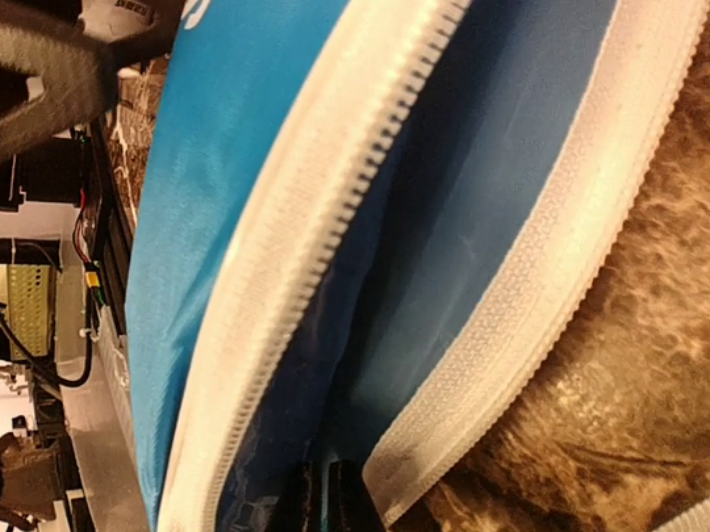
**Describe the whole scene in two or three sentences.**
A blue bag or pouch with a pale zip lies open close to the camera, showing its darker inside. It is on a mottled brown surface, and dark prongs poke in at the bottom edge. On the left are a dark grey object and a cluttered background with cables and a yellowish panel full of holes.

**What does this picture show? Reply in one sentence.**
It shows a close-up of an unzipped pouch or bag on a mottled surface, with equipment and cables in the background.

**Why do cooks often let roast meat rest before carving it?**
So it keeps more of its juices

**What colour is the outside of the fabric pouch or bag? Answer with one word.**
Blue

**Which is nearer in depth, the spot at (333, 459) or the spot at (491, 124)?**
The spot at (491, 124).

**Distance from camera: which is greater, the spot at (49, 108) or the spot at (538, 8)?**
The spot at (49, 108).

